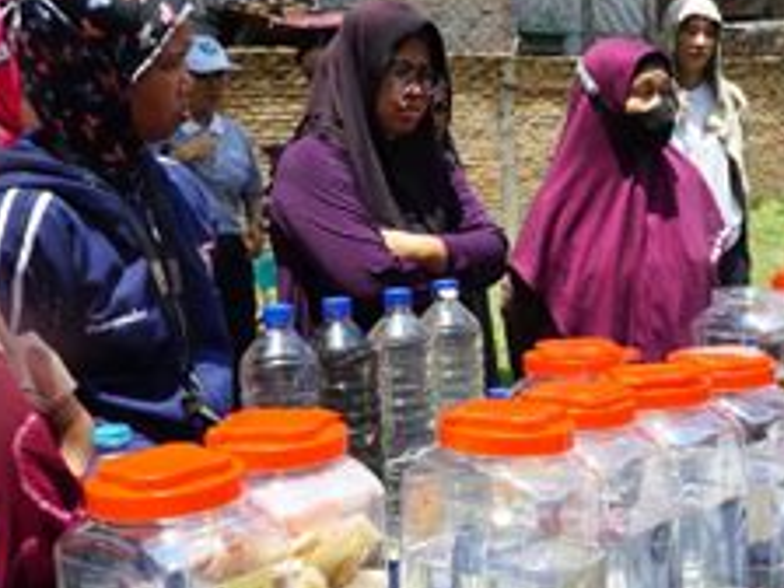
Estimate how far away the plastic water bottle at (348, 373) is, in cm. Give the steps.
Endpoints: (339, 296), (360, 461)
True span ≈ 31.2 cm
Span in pixels = sqrt((360 - 339)^2 + (461 - 296)^2) = 166 px
Focal length ≈ 1200 px
Distance = focal length * true span / span in pixels = 1200 * 31.2 / 166 = 225.5 cm
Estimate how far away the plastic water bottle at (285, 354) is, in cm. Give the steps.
Endpoints: (280, 301), (280, 407)
True span ≈ 18.6 cm
Span in pixels = 407 - 301 = 106 px
Distance = focal length * true span / span in pixels = 1200 * 18.6 / 106 = 210.6 cm
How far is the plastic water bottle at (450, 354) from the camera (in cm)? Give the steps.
Endpoints: (447, 278), (458, 403)
True span ≈ 25.0 cm
Span in pixels = sqrt((458 - 447)^2 + (403 - 278)^2) = 125 px
Distance = focal length * true span / span in pixels = 1200 * 25.0 / 125 = 240.0 cm
